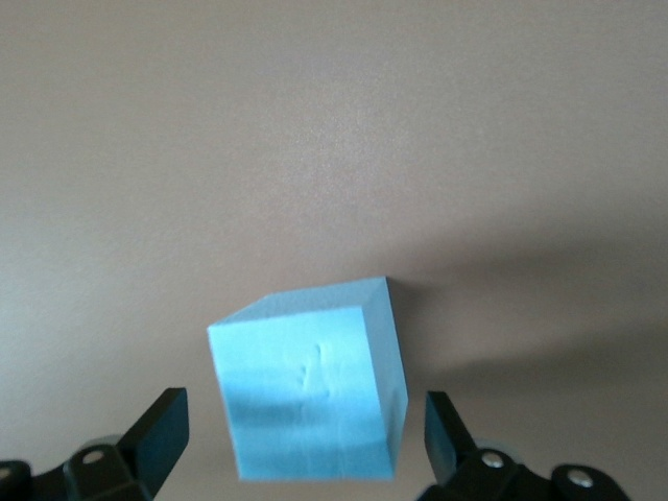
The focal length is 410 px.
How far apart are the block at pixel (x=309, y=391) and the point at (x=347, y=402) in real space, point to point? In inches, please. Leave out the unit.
0.5
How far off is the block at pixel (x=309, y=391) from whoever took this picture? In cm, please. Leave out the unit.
12.9
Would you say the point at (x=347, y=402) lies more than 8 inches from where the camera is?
No
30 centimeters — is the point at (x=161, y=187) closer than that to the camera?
Yes
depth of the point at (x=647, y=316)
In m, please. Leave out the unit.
0.160
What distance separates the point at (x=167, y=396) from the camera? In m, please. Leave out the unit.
0.139
